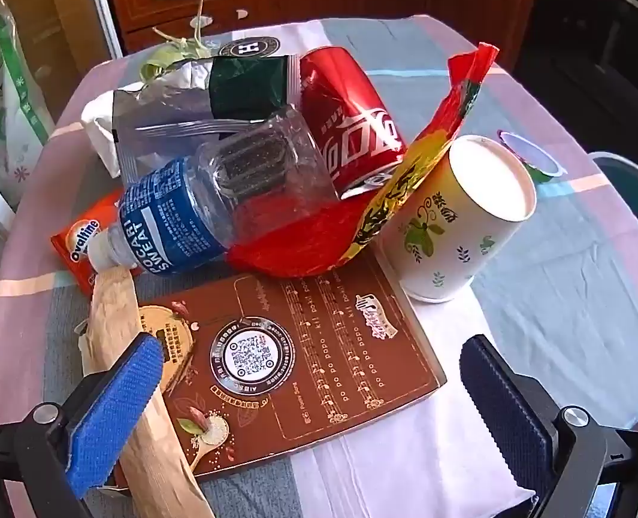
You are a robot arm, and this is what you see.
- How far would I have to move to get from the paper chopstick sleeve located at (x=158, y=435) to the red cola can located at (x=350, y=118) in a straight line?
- 7.9 inches
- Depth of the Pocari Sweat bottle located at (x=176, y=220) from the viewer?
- 7.0 inches
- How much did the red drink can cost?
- The photo can't tell us what the can cost.
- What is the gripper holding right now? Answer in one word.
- Nothing
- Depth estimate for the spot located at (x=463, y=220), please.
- 6.3 inches
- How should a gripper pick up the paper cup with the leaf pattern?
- Grip it gently around its sides so that the thin paper doesn't get crushed.
